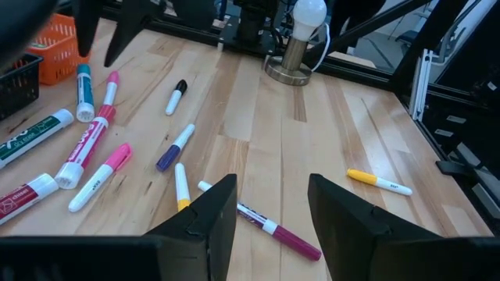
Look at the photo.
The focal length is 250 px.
Someone faces the lens and wants the magenta-and-white marker at x=68, y=176. Starting from the purple marker at x=166, y=161, which way should they reach, their right or left? Format: JSON
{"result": "right"}
Zoomed in at the bottom of this image and scrolling up, which of the blue marker at x=86, y=113 or the magenta-and-white marker at x=68, y=176 comes into view first? Format: JSON
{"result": "the magenta-and-white marker"}
If the photo were flipped horizontally, which side would the blue marker at x=86, y=113 be on, right or left? Format: JSON
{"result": "right"}
If the blue marker at x=86, y=113 were knocked directly away from the purple marker at x=166, y=161, would it slide toward the left or right edge of the picture? Format: JSON
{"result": "left"}
With y growing downward, would a filter keeping objects whose y is smaller than the y of the blue marker at x=86, y=113 keep the purple marker at x=166, y=161? Format: JSON
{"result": "no"}
